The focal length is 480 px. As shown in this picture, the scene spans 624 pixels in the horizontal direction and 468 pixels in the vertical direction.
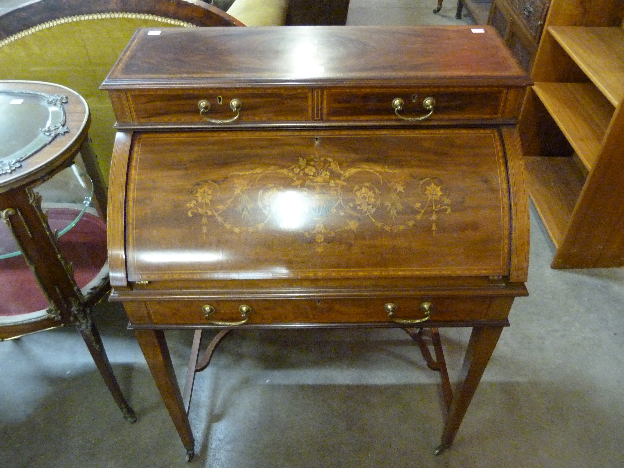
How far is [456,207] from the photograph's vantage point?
1074 mm

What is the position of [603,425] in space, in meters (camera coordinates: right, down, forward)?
(1.00, 0.66, 1.64)

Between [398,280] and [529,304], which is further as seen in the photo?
[529,304]

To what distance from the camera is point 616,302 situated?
206 cm

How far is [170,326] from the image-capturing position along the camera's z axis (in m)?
1.17

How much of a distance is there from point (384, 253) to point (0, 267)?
127 centimetres

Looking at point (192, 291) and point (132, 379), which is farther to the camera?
point (132, 379)

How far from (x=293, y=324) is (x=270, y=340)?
2.66 feet

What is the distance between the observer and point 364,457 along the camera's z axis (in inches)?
62.4

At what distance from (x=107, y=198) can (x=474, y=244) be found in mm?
969

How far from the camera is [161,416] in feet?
5.60

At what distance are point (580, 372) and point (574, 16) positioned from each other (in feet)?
5.19

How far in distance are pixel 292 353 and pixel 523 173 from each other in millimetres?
1178

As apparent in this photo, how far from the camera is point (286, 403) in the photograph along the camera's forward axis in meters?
1.74

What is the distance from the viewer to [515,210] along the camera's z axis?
106 cm

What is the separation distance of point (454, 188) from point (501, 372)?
3.44 feet

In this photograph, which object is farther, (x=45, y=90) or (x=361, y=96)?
(x=45, y=90)

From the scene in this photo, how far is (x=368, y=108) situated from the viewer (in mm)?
1082

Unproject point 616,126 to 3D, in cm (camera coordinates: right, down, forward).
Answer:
(111, -39, 175)

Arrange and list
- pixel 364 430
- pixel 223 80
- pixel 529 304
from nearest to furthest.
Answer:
pixel 223 80
pixel 364 430
pixel 529 304

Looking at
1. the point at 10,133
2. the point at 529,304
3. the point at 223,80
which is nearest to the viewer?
the point at 223,80

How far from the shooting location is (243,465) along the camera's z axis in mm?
1576

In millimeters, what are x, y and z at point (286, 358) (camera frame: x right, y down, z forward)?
(-101, 490, 1893)
